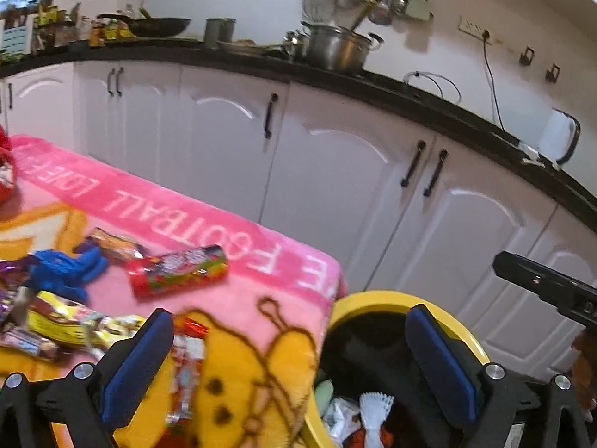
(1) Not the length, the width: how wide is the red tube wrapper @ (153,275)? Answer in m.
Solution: Approx. 0.032 metres.
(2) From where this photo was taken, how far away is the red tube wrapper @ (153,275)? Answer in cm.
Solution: Approx. 21.7 centimetres.
